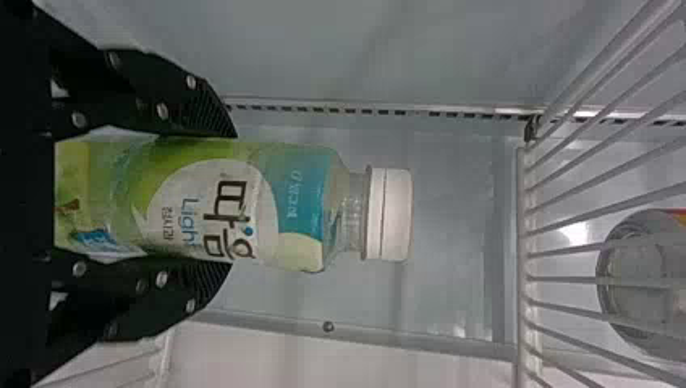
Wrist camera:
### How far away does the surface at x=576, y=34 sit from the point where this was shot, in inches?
Around 8 in.

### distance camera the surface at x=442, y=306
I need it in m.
About 0.29 m.

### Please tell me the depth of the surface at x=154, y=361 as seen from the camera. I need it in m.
Its depth is about 0.27 m.

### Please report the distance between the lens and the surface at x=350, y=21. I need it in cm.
20 cm or so.

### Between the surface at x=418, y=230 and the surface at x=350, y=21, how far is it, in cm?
I'd say 18 cm.

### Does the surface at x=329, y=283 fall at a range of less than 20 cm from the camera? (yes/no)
No.

